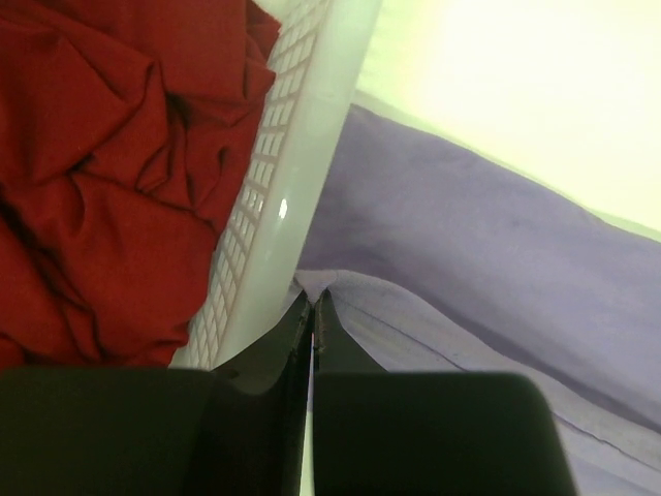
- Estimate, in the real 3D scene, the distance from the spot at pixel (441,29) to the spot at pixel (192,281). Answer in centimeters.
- About 18.4 cm.
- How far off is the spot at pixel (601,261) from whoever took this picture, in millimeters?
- Depth: 260 mm.
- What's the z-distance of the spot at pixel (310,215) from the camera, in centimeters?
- Close to 12.1 cm.
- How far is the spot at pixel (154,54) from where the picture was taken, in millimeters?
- Maybe 160 mm.
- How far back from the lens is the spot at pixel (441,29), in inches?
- 8.6 in from the camera.
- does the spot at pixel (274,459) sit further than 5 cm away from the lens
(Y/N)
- Y.
